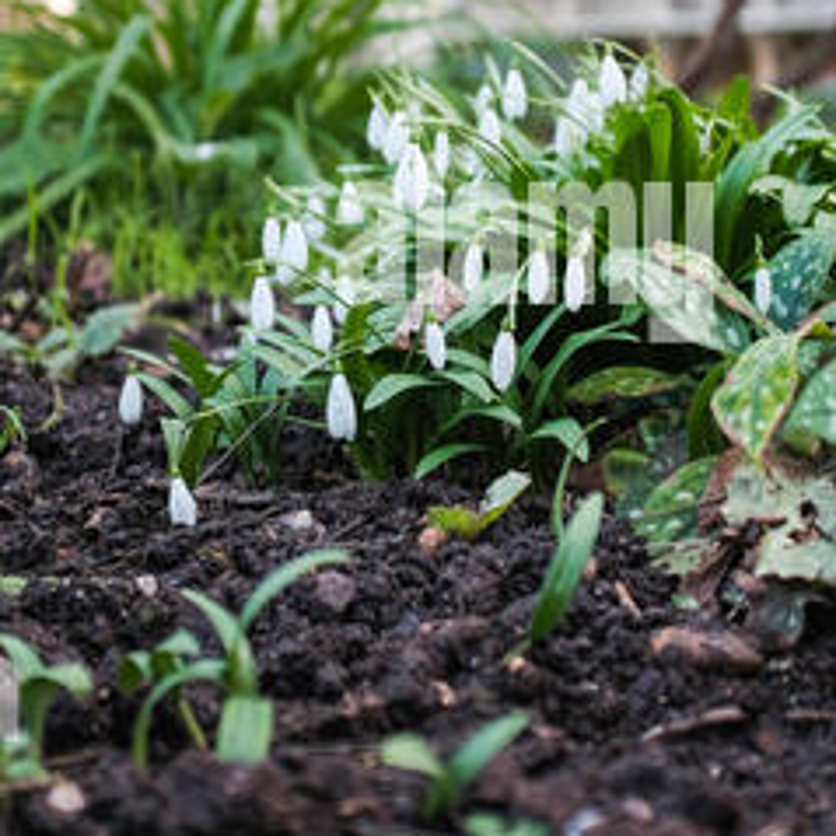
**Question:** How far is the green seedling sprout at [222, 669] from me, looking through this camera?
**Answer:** Maybe 73.7 centimetres.

